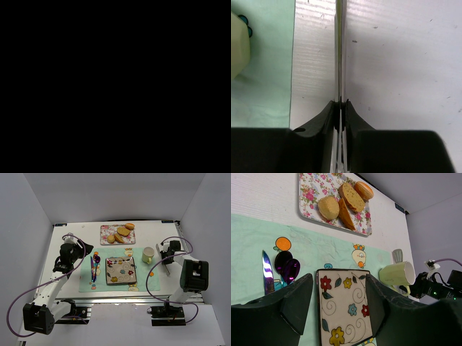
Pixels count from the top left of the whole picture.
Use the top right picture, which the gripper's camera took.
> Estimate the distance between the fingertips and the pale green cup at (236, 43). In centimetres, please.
approximately 10.2 centimetres
